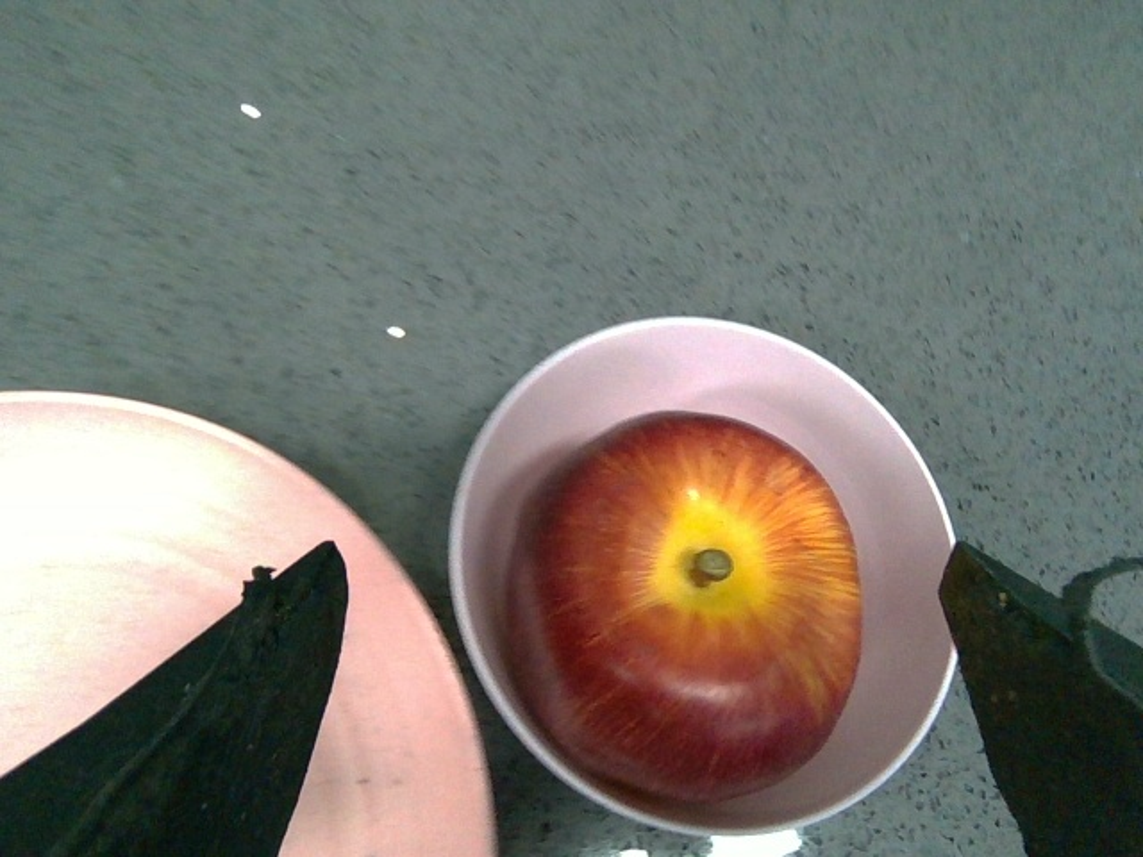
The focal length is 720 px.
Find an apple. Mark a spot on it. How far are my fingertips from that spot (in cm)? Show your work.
Where the fingertips would meet: pixel (643, 568), depth ≈ 10.2 cm
Apple: pixel (684, 597), depth ≈ 13.3 cm
Forward = object depth - fingertip depth = 13.3 - 10.2 = 3.1 cm
Right of the fingertips ≈ 1.1 cm
Down from the fingertips ≈ 1.1 cm
Distance = √(forward² + right² + down²) = √(3.1² + 1.1² + 1.1²) = 3.5 cm
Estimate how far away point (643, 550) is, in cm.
13.6
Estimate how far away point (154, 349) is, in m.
0.21
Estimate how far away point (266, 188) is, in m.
0.24
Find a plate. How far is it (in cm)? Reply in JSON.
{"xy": [140, 509], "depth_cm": 17.9}
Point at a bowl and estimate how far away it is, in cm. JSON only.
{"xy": [652, 365], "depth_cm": 19.4}
